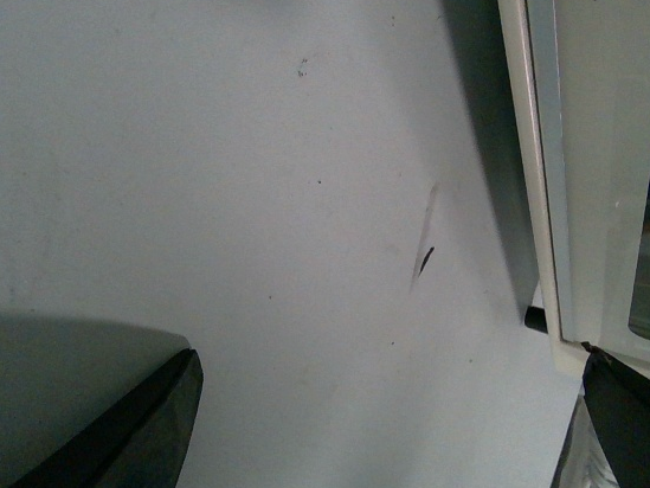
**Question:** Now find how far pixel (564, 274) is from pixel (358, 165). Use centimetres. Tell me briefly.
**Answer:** Around 14.8 cm, point to point.

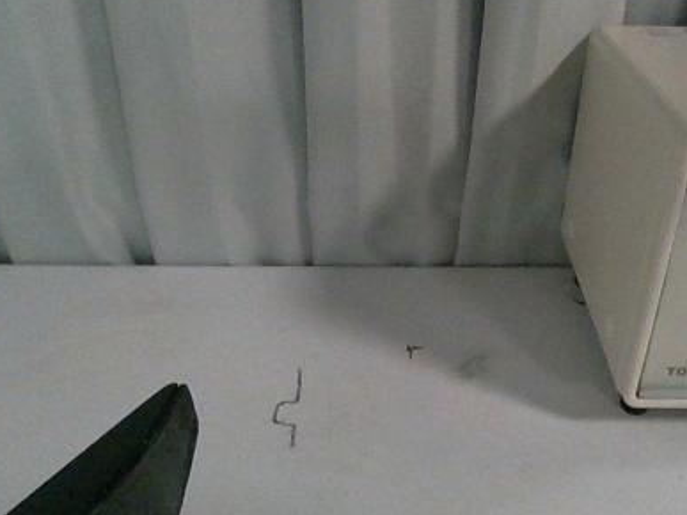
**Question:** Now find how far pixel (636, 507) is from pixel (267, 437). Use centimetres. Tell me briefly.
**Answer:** Around 21.9 cm, point to point.

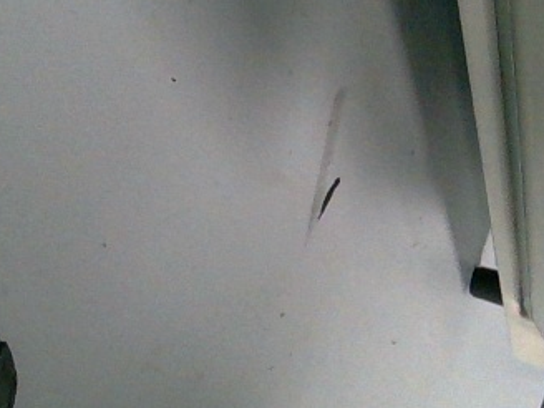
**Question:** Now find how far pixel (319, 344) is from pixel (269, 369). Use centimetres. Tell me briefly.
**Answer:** Around 2.9 cm, point to point.

